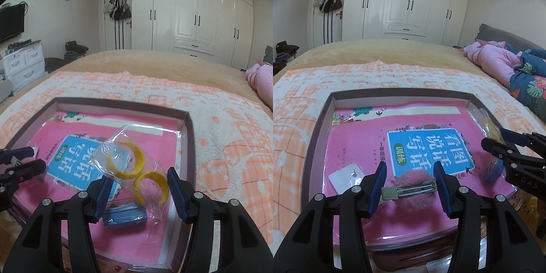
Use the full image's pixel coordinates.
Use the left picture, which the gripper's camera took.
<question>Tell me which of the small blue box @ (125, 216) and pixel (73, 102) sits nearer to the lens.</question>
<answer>The small blue box @ (125, 216) is the nearer one.</answer>
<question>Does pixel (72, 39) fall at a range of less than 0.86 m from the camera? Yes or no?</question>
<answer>No</answer>
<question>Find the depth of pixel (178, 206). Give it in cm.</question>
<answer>Roughly 7.5 cm.</answer>
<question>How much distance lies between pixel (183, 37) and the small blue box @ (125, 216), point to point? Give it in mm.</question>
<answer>Looks like 2601 mm.</answer>
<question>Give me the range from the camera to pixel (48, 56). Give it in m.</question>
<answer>About 1.367 m.</answer>
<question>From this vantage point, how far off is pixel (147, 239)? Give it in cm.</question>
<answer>Around 10.5 cm.</answer>
